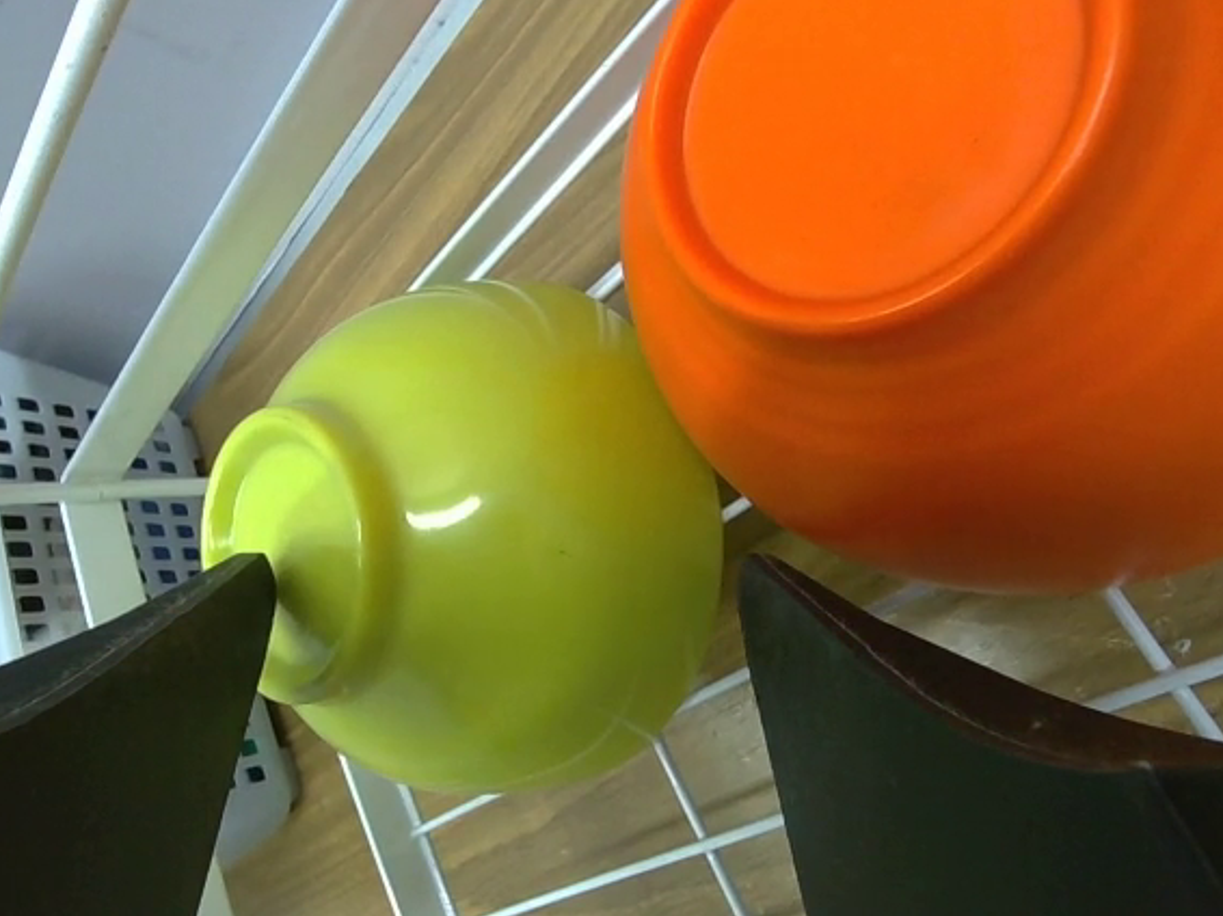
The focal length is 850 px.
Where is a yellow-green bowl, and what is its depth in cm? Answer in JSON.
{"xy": [474, 495], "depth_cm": 13.3}
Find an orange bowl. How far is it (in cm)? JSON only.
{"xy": [925, 214], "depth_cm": 7.9}
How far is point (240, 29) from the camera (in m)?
0.280
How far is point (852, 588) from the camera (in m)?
0.186
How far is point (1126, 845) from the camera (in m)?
0.052
